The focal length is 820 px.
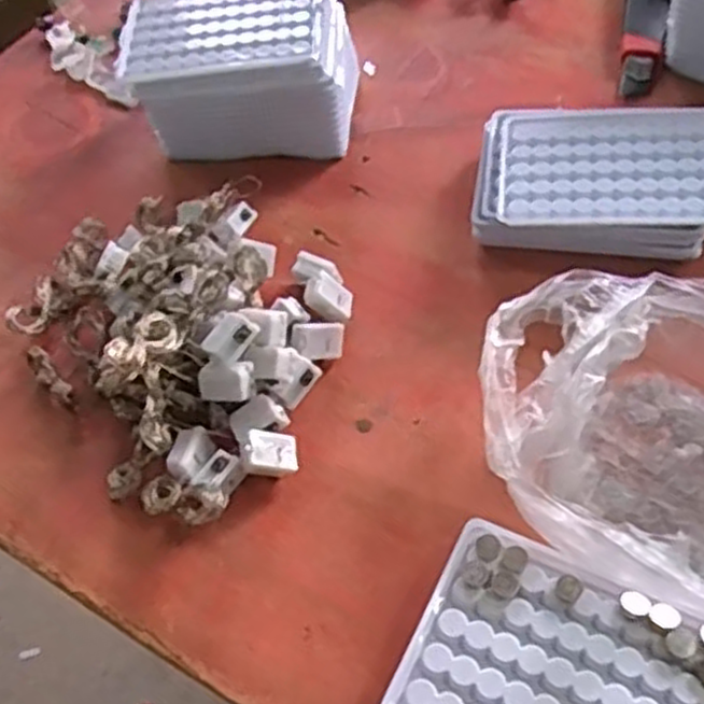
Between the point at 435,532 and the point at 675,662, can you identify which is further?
the point at 435,532

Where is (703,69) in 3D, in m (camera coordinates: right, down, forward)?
(0.237, -0.191, 0.557)

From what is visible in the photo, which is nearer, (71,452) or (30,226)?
(71,452)

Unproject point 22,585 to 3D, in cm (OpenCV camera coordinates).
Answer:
(-38.6, 27.3, 96.0)

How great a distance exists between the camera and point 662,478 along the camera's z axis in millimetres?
397

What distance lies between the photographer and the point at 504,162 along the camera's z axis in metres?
0.490

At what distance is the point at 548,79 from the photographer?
0.586 metres

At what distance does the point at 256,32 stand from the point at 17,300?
0.227 metres

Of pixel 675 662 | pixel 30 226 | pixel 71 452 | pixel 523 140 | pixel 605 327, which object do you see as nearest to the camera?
pixel 675 662

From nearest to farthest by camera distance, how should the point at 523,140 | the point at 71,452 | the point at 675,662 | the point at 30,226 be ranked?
the point at 675,662 < the point at 71,452 < the point at 523,140 < the point at 30,226

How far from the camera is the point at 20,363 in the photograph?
18.79 inches

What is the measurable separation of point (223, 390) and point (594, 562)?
0.643 feet

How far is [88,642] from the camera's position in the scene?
0.917 m

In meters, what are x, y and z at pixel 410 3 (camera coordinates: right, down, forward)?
(0.047, -0.276, 0.658)

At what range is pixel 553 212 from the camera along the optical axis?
0.459 m

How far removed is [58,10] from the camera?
673mm

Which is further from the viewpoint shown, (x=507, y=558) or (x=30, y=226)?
(x=30, y=226)

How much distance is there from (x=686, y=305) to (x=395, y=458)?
0.163 m

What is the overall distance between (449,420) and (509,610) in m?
0.114

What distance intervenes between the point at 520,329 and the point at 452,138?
195 millimetres

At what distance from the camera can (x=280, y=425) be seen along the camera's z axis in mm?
422

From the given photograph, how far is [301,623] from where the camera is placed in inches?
14.75

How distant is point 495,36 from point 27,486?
454 mm
